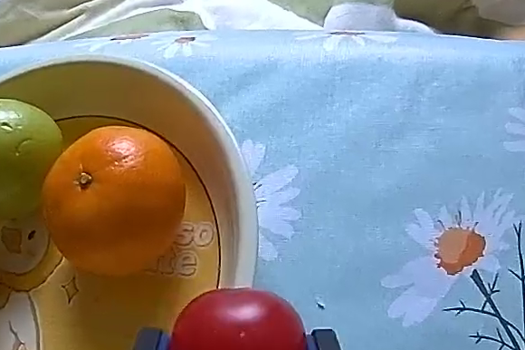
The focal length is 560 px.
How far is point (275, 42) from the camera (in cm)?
28.2
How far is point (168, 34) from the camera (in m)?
0.312
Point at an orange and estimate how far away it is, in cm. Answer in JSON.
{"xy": [112, 199], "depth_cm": 19.6}
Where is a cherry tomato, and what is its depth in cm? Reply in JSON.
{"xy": [238, 343], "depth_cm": 11.0}
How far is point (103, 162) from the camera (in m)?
0.201
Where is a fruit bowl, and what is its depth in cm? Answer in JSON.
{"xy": [52, 331], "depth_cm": 22.7}
